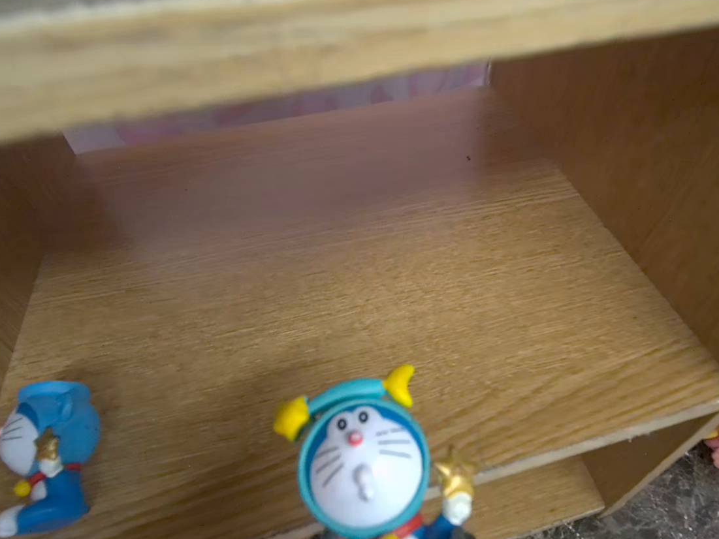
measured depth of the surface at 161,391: 0.192 m
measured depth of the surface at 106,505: 0.162 m
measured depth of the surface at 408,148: 0.297 m
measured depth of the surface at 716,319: 0.177 m
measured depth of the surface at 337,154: 0.298 m
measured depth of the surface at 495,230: 0.240 m
